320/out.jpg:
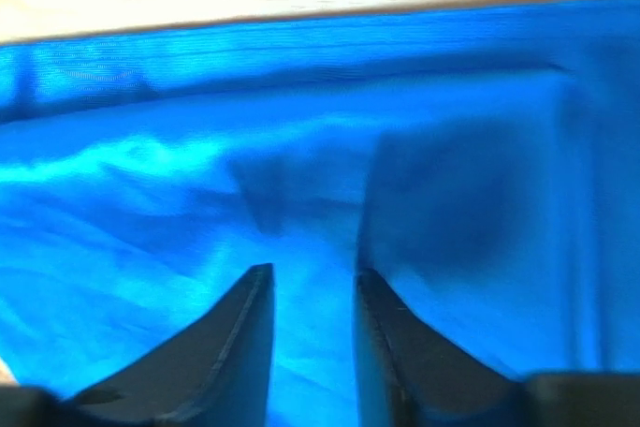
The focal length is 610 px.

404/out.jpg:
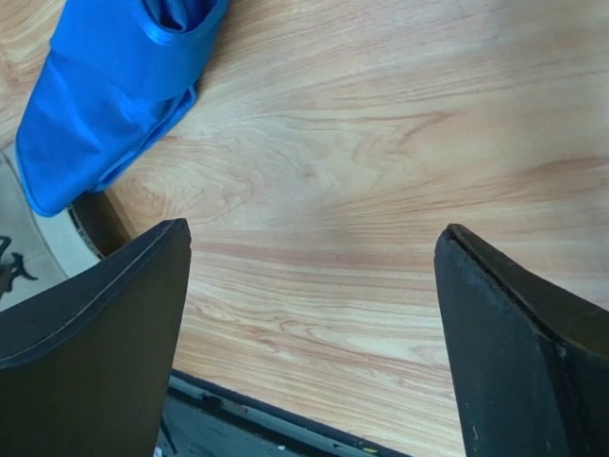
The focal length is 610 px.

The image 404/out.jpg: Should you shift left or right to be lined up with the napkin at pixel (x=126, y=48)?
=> Going by the photo, left.
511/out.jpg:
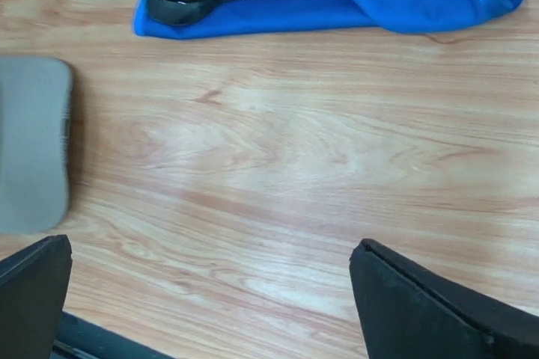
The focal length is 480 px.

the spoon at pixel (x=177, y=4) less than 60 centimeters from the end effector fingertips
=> Yes
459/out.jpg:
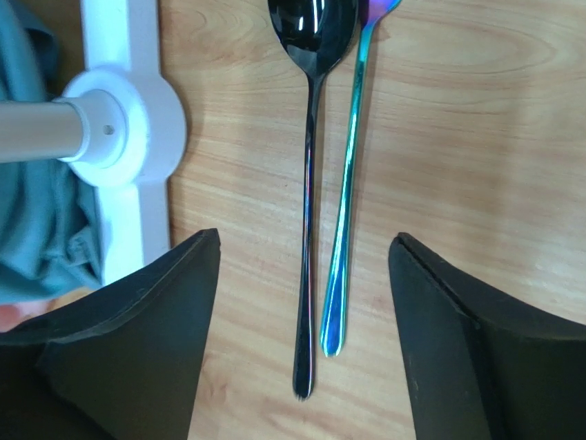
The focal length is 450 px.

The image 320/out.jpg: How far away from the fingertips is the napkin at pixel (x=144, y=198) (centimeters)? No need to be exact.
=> About 5 centimeters.
